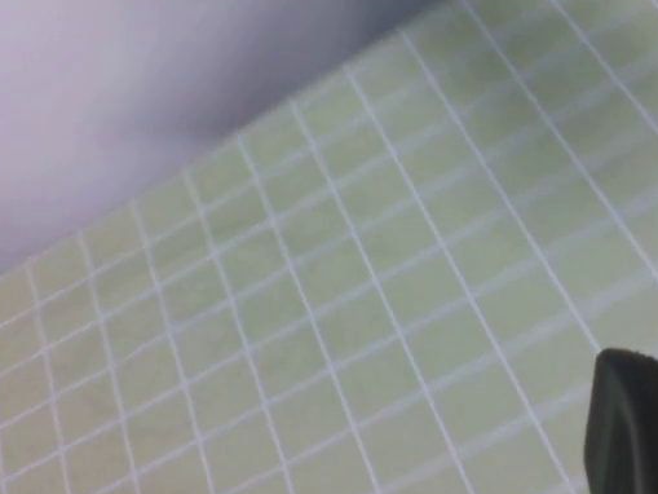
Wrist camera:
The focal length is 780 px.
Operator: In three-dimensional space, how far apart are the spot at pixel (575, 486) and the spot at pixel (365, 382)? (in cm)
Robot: 13.4 centimetres
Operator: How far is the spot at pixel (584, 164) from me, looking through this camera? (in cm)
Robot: 46.9 centimetres
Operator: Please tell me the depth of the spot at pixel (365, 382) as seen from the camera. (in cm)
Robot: 47.2 centimetres
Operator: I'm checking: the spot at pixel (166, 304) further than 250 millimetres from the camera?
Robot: Yes
